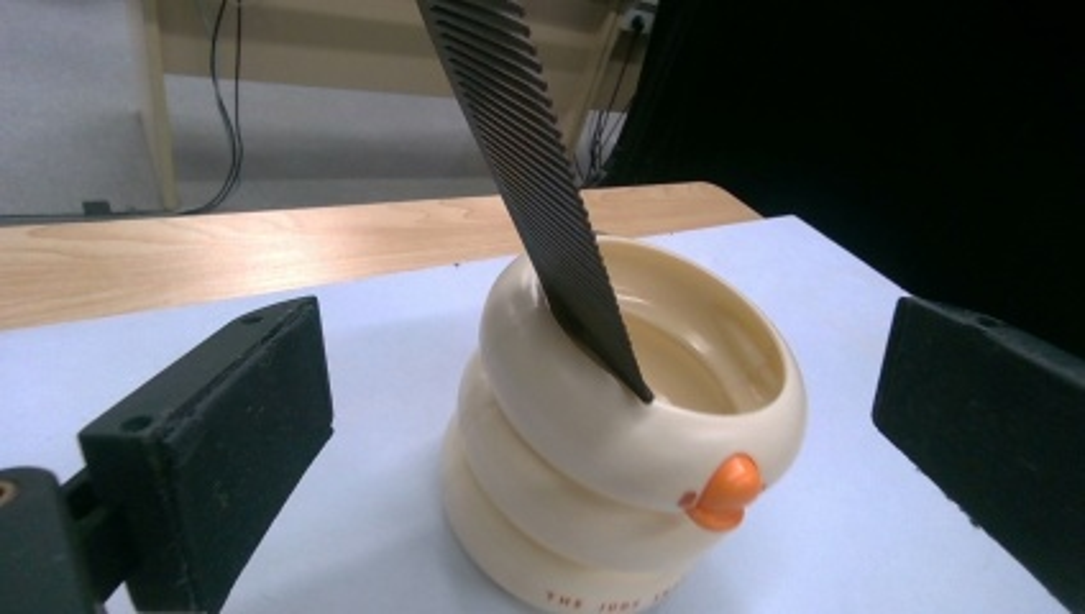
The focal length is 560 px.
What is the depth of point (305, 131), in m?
1.862
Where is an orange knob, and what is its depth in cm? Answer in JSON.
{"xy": [722, 492], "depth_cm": 13.5}
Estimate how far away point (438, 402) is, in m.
0.244
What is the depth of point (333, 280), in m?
0.308
